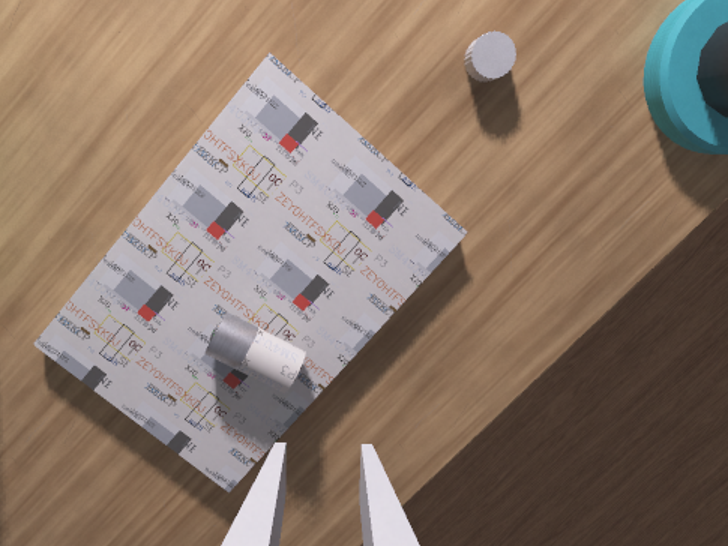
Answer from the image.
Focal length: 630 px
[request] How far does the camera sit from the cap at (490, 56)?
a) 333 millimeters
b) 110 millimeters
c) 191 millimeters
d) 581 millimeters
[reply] a
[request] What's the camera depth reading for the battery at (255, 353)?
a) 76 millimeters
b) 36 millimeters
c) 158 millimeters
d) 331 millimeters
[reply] d
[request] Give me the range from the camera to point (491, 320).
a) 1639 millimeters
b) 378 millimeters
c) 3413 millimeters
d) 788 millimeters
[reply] b
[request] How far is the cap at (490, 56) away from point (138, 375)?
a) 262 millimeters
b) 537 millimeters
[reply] a
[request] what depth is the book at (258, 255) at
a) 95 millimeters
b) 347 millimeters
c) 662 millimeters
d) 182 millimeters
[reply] b
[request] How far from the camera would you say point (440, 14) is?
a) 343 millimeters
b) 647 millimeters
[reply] a
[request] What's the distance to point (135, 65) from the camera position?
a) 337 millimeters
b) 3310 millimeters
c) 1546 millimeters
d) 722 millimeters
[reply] a
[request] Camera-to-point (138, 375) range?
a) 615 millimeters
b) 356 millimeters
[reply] b
